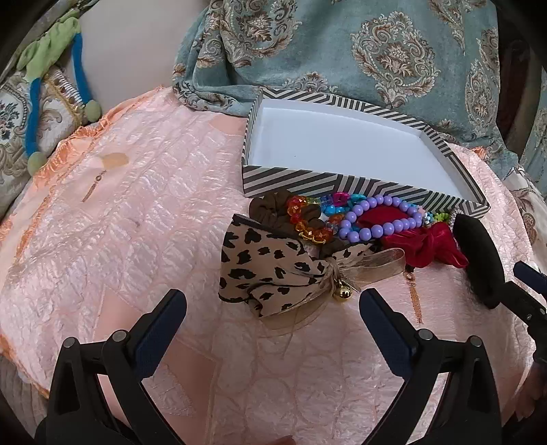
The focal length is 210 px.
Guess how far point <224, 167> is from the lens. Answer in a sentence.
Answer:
The z-distance from the camera to point <224, 167> is 20.6 cm.
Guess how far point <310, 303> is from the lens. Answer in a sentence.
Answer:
The z-distance from the camera to point <310, 303> is 12.1 cm.
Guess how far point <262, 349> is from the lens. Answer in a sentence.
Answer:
The z-distance from the camera to point <262, 349> is 10.5 cm.
